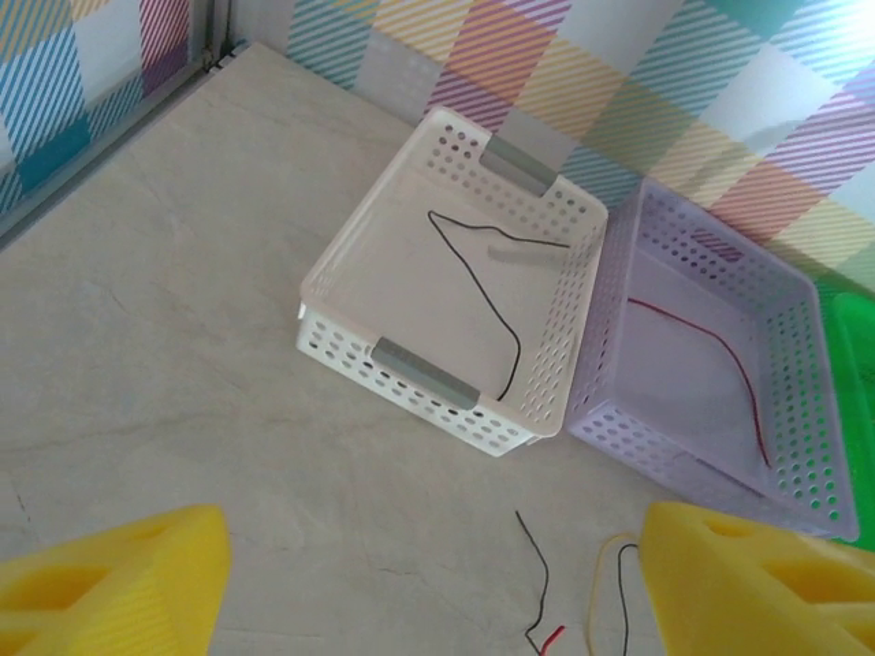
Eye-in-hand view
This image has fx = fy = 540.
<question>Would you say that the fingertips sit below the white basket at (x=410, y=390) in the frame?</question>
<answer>yes</answer>
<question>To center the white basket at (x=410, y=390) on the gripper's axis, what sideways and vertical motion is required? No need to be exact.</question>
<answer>left 1 inch; down 6 inches</answer>
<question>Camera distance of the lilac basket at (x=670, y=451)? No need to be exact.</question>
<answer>about 17 inches</answer>
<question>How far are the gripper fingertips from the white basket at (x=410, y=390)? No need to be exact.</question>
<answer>about 12 inches</answer>
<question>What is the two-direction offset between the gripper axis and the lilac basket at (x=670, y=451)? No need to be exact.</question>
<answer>right 8 inches; down 8 inches</answer>
